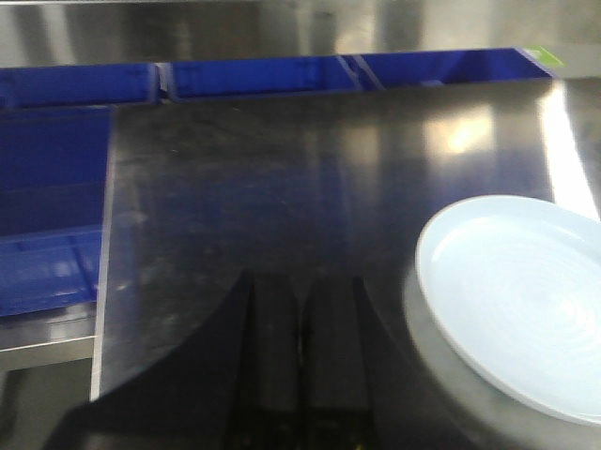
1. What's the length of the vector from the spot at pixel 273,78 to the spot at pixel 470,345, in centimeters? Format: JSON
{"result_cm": 103.1}
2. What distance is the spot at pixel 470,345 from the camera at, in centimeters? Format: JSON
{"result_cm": 29.6}
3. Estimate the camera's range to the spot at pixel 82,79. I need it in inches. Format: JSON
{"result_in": 45.1}
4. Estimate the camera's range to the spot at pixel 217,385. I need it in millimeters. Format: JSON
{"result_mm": 72}
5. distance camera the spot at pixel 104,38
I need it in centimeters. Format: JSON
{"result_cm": 43.9}
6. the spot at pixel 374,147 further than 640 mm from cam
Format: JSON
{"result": false}
